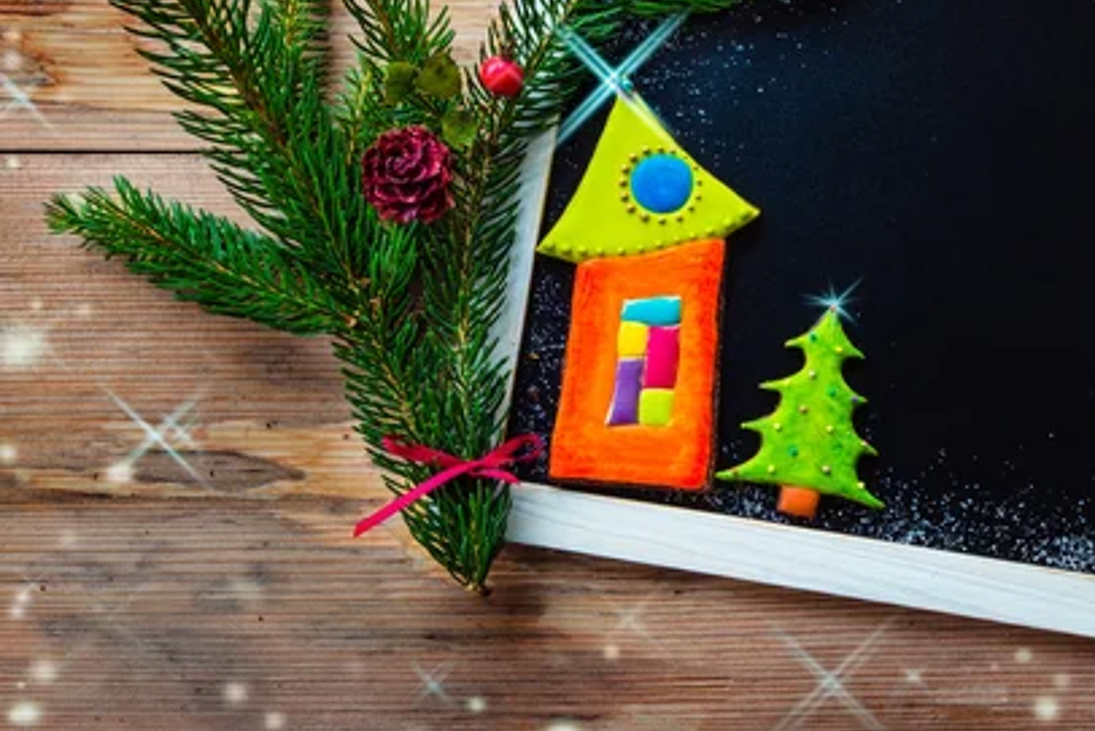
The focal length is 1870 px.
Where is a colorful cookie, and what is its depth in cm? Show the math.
Position in the image: (643, 311)
Edge pixels: (632, 484), (651, 114)
Apparent size = √((651 − 632)² + (484 − 114)²) = 370 px
Actual size ≈ 12.1 cm
Distance from the camera = focal length × actual size / apparent size = 1870 × 12.1 / 370 = 61.2 cm
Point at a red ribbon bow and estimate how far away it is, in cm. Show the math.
Position in the image: (451, 470)
Edge pixels: (354, 527), (543, 441)
Apparent size = √((543 − 354)² + (527 − 441)²) = 208 px
Actual size ≈ 6.7 cm
Distance from the camera = focal length × actual size / apparent size = 1870 × 6.7 / 208 = 60.2 cm
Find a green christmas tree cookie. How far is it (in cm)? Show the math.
Position in the image: (810, 427)
Edge pixels: (796, 516), (832, 308)
Apparent size = √((832 − 796)² + (516 − 308)²) = 211 px
Actual size ≈ 6.9 cm
Distance from the camera = focal length × actual size / apparent size = 1870 × 6.9 / 211 = 61.2 cm
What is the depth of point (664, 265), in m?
0.610
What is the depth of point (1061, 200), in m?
0.622
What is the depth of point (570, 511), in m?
0.611
